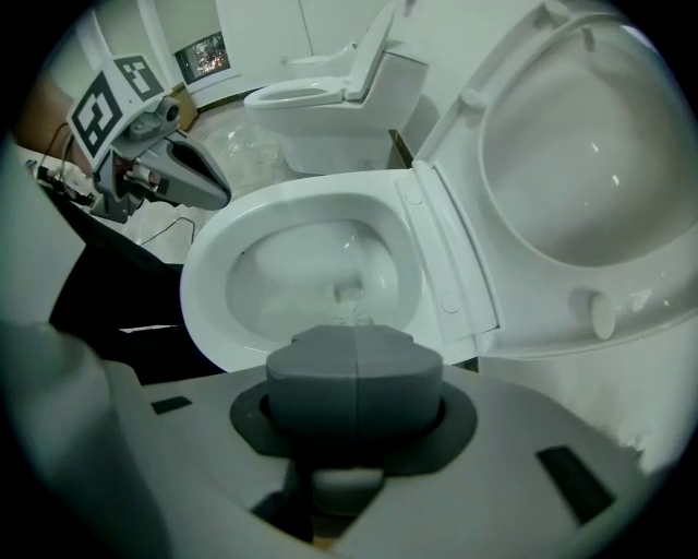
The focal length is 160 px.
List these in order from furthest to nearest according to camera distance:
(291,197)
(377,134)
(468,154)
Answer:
(377,134) → (291,197) → (468,154)

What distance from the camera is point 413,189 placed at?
0.903 ft

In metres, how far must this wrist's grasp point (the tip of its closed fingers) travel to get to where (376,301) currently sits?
0.314

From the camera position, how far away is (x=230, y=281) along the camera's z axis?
11.57 inches

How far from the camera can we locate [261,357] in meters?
0.199

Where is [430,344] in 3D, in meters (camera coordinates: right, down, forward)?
(0.114, 0.102, 0.216)

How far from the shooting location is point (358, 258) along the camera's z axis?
1.439 ft

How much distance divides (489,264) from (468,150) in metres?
0.176

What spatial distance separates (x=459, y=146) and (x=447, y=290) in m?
0.232

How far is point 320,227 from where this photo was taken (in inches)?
14.38

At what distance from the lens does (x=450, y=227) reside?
0.784 feet

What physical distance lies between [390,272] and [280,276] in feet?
0.906

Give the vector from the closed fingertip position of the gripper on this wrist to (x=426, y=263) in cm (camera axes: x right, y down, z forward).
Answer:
(12.4, -7.0, 13.6)

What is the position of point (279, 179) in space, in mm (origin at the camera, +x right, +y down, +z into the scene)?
(-410, -538, 816)

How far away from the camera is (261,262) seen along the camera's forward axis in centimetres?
35.3

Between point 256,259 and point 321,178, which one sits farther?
point 256,259

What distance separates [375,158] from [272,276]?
2.638ft

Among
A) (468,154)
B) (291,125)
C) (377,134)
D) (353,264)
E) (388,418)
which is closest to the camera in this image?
(388,418)

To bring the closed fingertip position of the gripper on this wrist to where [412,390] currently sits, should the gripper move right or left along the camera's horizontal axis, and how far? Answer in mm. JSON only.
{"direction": "right", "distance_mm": 27}

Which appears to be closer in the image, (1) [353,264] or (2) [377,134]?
(1) [353,264]

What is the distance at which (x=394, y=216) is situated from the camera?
28.9 cm

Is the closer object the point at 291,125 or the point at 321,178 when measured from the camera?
the point at 321,178

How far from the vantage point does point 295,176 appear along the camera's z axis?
2.719ft

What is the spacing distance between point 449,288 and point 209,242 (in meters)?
0.404

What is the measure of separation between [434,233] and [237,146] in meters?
1.481

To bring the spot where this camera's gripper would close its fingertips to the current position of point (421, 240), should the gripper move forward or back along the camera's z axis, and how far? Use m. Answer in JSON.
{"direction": "forward", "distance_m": 0.145}

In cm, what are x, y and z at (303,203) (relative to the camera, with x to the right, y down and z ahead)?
(-8.8, -12.9, 28.1)
